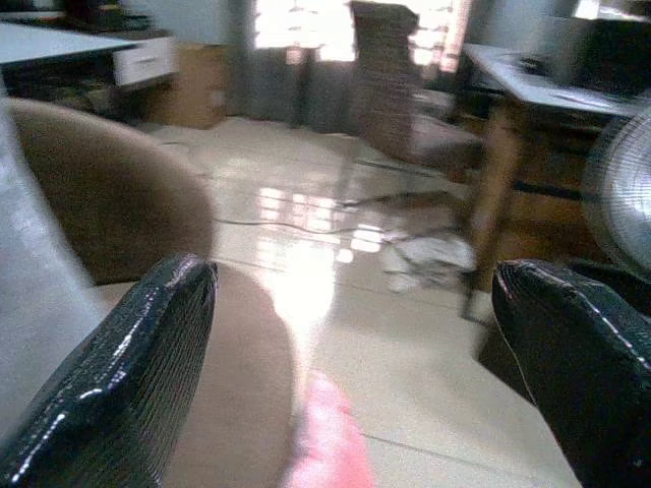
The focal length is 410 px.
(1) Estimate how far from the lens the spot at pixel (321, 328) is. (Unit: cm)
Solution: roughly 113.4 centimetres
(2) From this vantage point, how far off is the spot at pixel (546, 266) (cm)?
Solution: roughly 9.0 centimetres
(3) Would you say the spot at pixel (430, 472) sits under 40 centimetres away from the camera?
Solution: no
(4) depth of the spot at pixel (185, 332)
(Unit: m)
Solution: roughly 0.077 metres
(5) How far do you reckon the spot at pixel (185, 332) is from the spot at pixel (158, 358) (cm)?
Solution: roughly 1.1 centimetres
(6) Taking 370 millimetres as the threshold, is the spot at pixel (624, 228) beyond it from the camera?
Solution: yes
